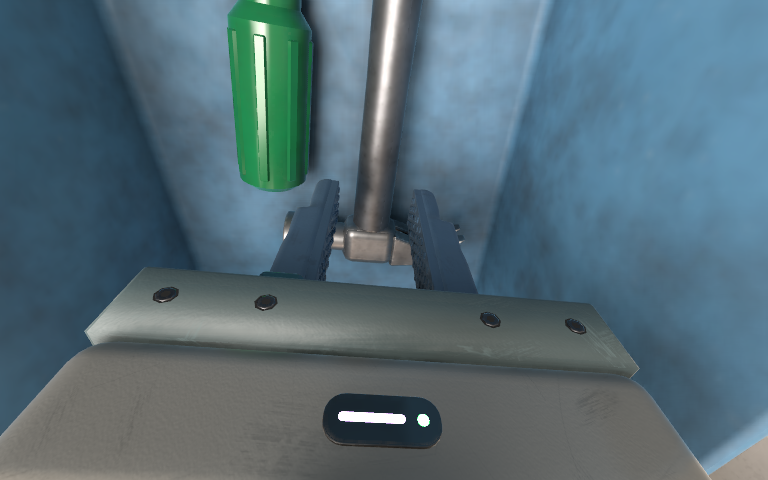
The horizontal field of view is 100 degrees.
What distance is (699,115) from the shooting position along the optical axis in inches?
3.14

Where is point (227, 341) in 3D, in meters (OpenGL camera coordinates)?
(-0.030, -0.019, -0.061)

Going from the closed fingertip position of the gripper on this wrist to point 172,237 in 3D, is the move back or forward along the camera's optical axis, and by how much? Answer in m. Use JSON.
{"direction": "forward", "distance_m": 0.043}

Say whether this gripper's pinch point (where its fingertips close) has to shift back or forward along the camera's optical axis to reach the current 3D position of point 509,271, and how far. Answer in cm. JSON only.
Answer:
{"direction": "forward", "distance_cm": 2.6}

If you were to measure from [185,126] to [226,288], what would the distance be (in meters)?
0.15

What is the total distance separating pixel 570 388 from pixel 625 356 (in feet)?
0.07

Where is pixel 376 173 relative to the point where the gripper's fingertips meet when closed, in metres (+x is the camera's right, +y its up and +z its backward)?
(0.001, 0.017, -0.010)

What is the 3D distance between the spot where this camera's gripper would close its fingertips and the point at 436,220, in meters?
0.04

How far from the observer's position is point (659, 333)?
9.0 cm

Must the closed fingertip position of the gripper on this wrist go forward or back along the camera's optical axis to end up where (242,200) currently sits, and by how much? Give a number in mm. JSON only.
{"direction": "forward", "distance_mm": 44}

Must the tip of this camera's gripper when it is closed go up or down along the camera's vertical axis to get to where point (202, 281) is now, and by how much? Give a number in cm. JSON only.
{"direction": "down", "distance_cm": 2.8}

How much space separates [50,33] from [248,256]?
14.5 cm

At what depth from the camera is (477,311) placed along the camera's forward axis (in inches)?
2.98

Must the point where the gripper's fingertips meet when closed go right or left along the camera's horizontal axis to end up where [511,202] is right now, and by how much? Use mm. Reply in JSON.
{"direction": "right", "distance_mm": 79}

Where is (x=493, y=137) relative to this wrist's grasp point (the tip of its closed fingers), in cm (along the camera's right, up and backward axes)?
(6.8, 4.0, -2.3)

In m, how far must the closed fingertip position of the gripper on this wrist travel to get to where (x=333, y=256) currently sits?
0.08

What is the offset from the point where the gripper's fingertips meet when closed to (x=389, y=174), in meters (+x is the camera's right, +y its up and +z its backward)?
(0.008, 0.017, -0.013)

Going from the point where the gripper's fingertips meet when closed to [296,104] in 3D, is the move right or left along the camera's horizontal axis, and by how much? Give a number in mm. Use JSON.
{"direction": "left", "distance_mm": 36}

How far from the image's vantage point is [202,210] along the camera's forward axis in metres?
0.21

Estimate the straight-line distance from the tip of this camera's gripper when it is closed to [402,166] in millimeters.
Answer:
44
